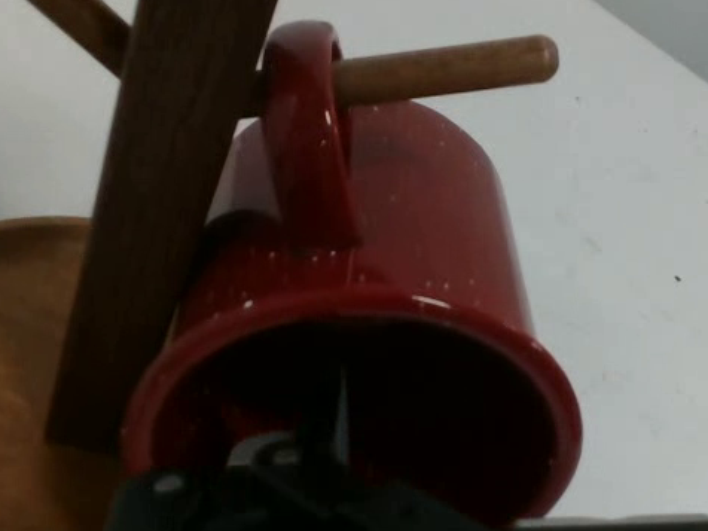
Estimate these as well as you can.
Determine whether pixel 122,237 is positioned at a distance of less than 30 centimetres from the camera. Yes.
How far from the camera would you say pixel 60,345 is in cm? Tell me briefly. Looking through the camera, pixel 60,345 is about 27.8 centimetres away.
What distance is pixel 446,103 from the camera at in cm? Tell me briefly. Relative to the camera, pixel 446,103 sits at a depth of 46.5 centimetres.
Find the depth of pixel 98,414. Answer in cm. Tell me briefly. From the viewpoint of this photo, pixel 98,414 is 24.5 centimetres away.
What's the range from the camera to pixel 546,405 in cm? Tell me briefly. Pixel 546,405 sits 18.9 centimetres from the camera.
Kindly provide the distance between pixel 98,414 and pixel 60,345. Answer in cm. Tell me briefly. Between pixel 98,414 and pixel 60,345, the distance is 4.1 centimetres.
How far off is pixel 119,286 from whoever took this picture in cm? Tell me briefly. Pixel 119,286 lies at roughly 21.0 centimetres from the camera.
